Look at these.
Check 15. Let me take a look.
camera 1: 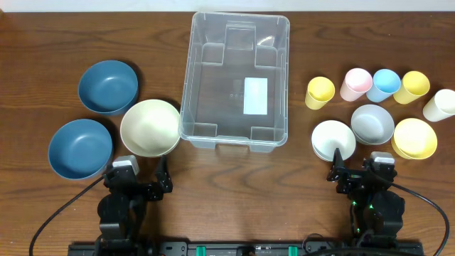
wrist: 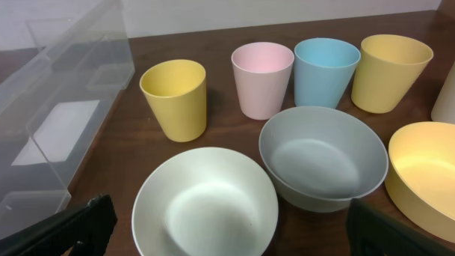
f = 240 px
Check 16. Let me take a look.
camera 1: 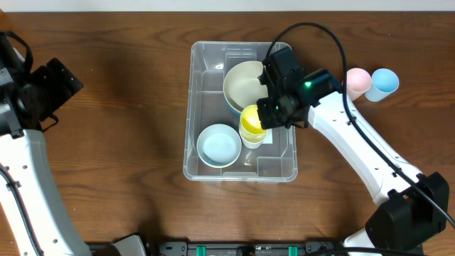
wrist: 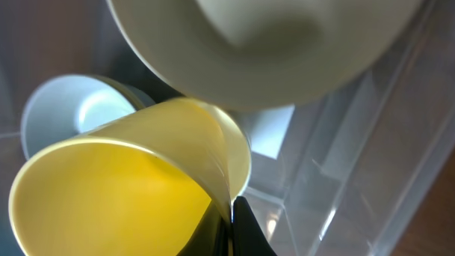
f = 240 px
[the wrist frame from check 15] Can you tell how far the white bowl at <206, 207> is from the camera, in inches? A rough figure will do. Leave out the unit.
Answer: 10
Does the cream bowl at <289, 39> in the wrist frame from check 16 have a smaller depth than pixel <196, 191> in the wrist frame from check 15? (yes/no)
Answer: yes
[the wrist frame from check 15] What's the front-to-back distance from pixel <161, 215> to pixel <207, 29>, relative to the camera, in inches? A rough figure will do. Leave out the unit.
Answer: 14
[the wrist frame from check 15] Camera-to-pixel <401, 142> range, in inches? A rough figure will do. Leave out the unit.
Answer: 10
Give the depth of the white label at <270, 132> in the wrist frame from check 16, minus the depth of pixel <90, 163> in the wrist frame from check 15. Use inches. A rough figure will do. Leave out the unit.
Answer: -3
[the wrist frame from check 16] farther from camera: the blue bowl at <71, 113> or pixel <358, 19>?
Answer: blue bowl at <71, 113>
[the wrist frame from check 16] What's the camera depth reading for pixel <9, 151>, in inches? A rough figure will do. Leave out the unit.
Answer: 12
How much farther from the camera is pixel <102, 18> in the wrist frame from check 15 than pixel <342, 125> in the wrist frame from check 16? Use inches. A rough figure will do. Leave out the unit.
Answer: 3
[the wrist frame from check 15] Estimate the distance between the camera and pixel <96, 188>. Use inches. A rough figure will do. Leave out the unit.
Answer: 11
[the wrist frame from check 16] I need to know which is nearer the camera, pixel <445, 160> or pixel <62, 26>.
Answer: pixel <445, 160>
